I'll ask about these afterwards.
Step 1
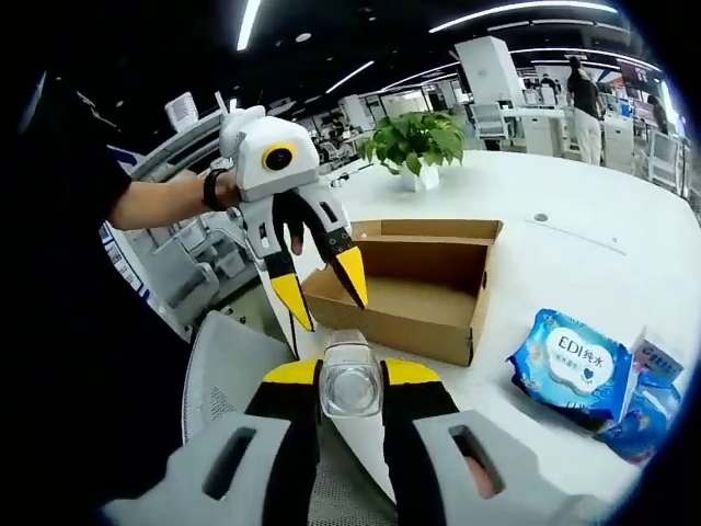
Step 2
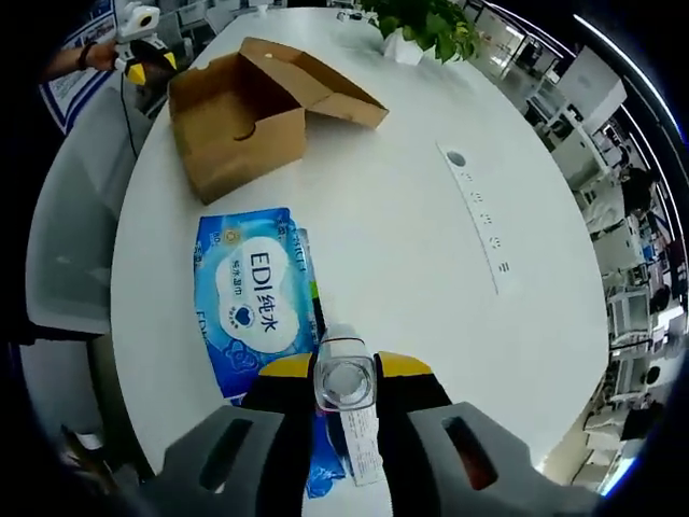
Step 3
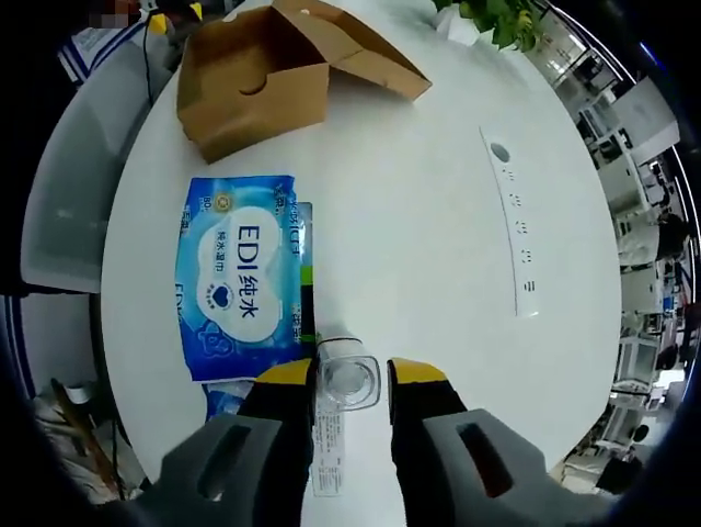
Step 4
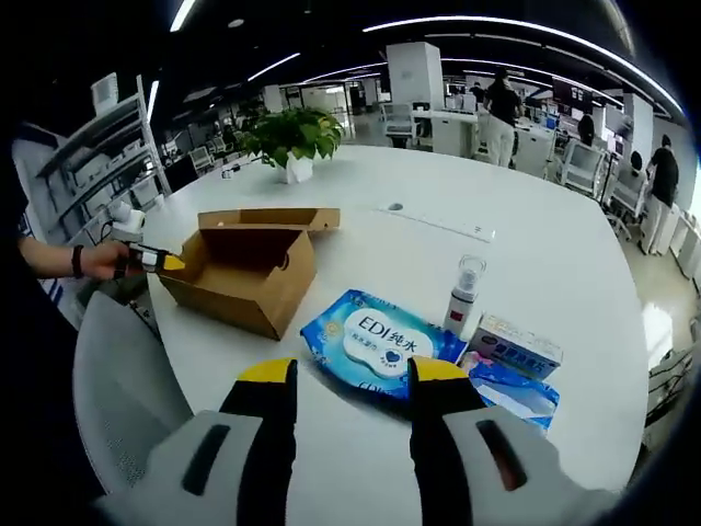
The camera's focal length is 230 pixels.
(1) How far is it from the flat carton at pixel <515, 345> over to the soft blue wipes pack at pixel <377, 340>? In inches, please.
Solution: 6.2
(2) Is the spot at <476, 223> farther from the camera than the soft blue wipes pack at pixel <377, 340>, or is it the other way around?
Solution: spot at <476, 223>
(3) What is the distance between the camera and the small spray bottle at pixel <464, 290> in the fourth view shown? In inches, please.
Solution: 8.6
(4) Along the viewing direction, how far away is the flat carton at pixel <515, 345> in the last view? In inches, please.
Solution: 7.5
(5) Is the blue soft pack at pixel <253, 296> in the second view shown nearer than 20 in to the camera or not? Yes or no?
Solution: yes
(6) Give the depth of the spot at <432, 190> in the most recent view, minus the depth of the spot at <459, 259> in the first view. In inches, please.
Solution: 11.1
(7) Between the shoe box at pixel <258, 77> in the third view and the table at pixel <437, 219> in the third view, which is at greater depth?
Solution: table
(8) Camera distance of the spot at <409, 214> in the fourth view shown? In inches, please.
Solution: 21.0
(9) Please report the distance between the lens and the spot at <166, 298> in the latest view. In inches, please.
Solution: 16.2
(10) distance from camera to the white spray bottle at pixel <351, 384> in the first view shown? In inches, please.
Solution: 3.4
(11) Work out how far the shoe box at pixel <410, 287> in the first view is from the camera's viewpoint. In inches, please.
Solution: 16.5
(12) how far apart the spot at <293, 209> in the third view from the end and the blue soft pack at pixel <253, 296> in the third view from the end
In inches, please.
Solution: 4.9
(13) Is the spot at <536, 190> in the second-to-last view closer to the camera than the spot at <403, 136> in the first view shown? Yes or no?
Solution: yes
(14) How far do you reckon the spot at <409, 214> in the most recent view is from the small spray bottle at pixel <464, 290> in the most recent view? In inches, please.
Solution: 13.6
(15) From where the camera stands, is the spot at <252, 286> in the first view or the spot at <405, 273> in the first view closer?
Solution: spot at <405, 273> in the first view
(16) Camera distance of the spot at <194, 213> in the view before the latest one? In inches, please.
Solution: 6.8
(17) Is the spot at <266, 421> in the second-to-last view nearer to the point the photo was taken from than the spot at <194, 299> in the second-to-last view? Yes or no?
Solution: yes
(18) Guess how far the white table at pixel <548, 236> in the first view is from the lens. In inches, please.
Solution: 14.1
